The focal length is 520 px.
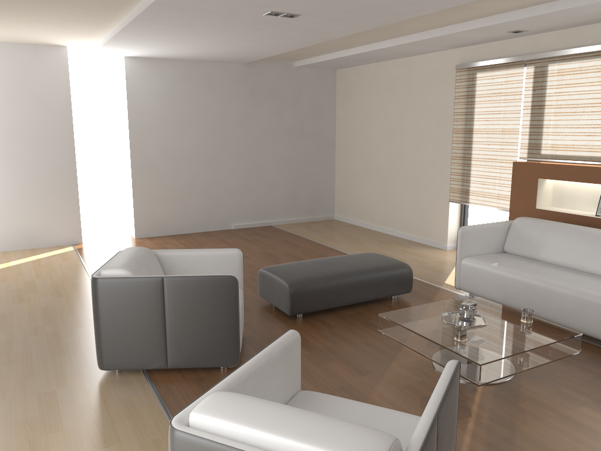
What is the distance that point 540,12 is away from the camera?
444cm

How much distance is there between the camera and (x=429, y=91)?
267 inches

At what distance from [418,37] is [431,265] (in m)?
2.56

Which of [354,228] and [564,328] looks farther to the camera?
[354,228]

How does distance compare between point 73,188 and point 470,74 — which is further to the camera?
point 73,188

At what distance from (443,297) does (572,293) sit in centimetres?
122

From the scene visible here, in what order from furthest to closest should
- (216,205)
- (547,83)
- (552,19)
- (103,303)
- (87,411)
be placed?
1. (216,205)
2. (547,83)
3. (552,19)
4. (103,303)
5. (87,411)

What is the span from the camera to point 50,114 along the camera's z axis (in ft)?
22.0

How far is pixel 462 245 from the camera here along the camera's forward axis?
190 inches

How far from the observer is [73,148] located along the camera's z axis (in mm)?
6894

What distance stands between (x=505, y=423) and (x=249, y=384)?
1.60 meters

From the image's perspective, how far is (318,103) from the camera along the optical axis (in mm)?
8569

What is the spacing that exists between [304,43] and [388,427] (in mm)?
4859

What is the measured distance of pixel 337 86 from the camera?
28.4 ft

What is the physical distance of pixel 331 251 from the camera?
6.72 metres

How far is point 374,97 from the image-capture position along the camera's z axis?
781 centimetres

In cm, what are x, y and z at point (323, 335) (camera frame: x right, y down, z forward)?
(17, 84, 399)

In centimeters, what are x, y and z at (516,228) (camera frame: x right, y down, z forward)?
(208, 3, 501)

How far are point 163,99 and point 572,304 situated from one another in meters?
5.78

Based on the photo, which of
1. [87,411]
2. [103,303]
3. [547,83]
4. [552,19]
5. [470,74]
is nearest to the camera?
[87,411]

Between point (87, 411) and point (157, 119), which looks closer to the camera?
point (87, 411)

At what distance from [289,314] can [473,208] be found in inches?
136

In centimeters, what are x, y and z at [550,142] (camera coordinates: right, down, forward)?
(256, -84, 533)
